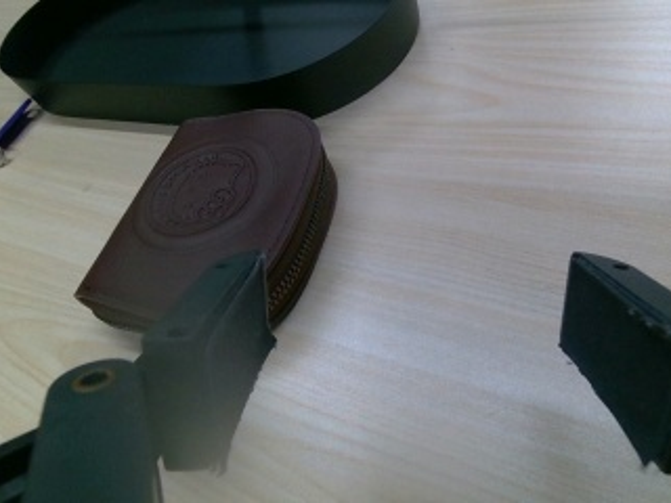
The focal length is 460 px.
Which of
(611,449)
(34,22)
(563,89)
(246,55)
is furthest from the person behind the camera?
(34,22)

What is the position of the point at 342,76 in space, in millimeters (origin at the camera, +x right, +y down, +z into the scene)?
(4, -86, 224)

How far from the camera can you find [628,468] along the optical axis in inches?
4.65

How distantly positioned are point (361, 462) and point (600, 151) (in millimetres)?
149

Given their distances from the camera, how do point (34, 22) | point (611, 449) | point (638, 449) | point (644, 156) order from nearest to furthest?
point (638, 449) < point (611, 449) < point (644, 156) < point (34, 22)

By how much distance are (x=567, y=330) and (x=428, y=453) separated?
0.064m

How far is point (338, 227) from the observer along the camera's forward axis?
0.195 m

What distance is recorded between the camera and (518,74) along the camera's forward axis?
0.213 metres

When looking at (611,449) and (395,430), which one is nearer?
(611,449)

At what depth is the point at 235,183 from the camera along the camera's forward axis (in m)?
0.188

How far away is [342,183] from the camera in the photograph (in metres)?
0.208

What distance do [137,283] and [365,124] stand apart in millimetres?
126

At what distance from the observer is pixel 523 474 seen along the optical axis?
0.126 metres

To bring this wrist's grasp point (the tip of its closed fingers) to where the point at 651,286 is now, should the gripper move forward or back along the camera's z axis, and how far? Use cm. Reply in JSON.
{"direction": "back", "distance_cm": 3.5}

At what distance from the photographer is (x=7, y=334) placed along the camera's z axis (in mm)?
218

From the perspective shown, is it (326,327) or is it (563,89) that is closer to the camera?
(326,327)

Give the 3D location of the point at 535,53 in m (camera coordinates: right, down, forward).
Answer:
(0.099, -0.098, 0.217)

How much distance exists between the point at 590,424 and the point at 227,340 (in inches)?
4.31

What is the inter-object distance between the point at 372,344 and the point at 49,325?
0.149 meters

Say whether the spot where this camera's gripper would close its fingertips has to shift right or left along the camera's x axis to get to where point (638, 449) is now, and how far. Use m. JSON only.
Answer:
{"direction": "right", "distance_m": 0.032}

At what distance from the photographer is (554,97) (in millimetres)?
198

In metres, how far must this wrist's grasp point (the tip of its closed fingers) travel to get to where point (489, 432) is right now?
0.061

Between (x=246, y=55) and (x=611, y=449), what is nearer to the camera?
(x=611, y=449)

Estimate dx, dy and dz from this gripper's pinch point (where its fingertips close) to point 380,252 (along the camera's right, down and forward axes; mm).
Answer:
(0, -6, 71)

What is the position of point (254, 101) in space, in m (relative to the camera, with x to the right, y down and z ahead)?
(-0.039, -0.073, 0.227)

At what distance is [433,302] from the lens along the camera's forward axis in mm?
163

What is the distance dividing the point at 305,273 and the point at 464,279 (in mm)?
60
